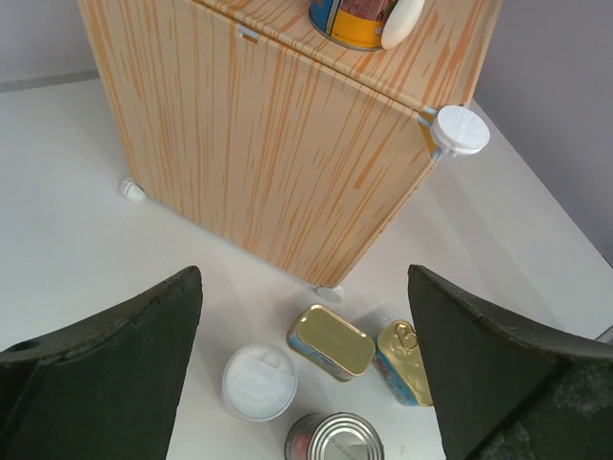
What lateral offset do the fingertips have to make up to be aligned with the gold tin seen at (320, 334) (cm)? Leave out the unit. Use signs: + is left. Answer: -1.6
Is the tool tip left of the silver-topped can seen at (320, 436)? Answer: yes
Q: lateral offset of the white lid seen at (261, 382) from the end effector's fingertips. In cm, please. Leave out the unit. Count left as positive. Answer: +4.0
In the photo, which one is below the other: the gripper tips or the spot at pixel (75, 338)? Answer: the spot at pixel (75, 338)
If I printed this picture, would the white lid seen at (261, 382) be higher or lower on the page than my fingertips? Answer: lower
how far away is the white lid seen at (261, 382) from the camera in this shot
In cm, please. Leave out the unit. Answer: 32.7
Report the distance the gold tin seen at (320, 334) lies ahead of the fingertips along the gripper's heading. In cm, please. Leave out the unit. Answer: 10.3
